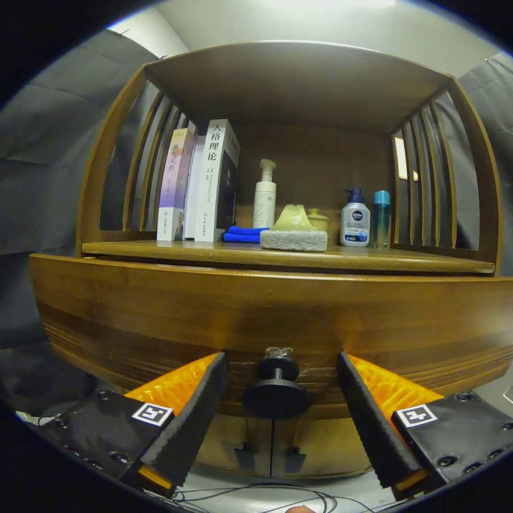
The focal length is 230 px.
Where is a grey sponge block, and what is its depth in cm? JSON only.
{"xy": [278, 239], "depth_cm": 22.6}
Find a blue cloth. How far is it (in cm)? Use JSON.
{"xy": [237, 230], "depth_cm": 38.9}
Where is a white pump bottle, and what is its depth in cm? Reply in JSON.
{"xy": [266, 187], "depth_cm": 43.9}
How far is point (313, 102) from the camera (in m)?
0.39
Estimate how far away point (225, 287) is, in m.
0.14
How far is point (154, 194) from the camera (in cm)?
36.8
